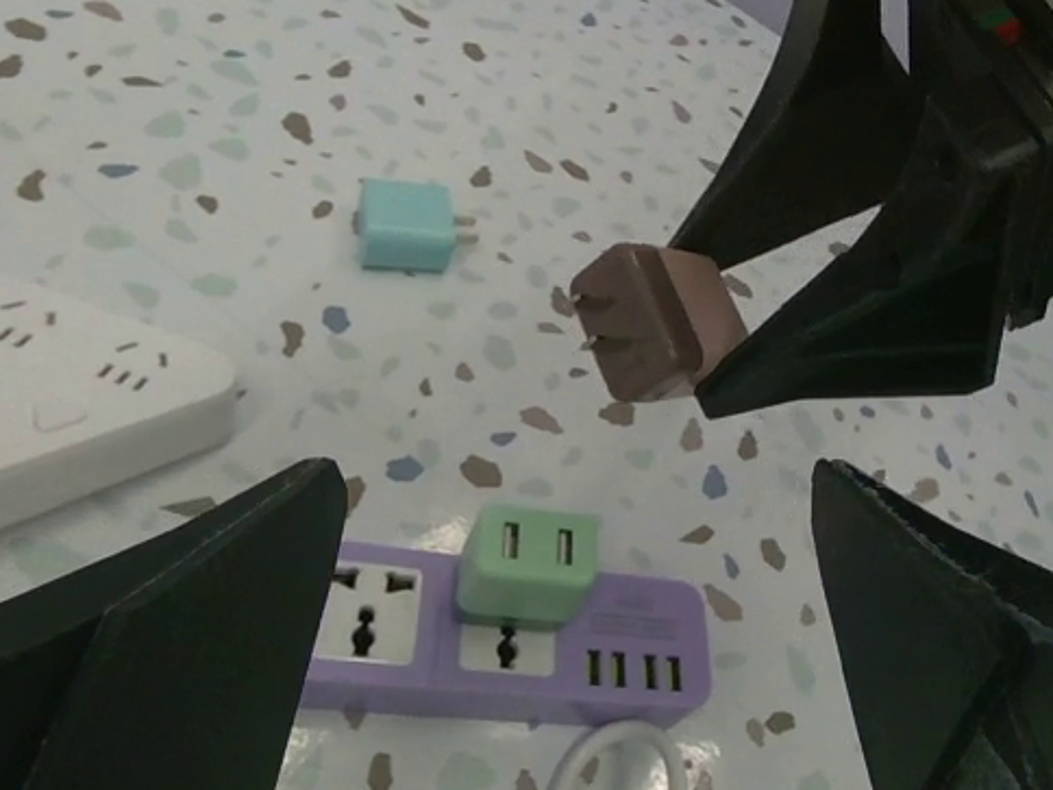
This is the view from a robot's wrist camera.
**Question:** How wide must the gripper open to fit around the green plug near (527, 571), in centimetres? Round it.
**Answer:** From the image, the width of the green plug near (527, 571) is estimated at 4 centimetres.

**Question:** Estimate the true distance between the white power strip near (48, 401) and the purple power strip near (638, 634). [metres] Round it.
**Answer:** Between the white power strip near (48, 401) and the purple power strip near (638, 634), the distance is 0.22 metres.

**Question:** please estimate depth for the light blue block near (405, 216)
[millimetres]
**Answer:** Seen from the camera, the light blue block near (405, 216) lies at a depth of 404 millimetres.

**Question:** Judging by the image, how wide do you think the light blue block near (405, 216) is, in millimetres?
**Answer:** The breadth of the light blue block near (405, 216) is about 44 millimetres.

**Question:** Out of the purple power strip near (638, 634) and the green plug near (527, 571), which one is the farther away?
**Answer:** Ranking the purple power strip near (638, 634) and the green plug near (527, 571) by depth, the farther comes out as the purple power strip.

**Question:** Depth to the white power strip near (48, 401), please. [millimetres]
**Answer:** The estimated depth of the white power strip near (48, 401) from the camera is 282 millimetres.

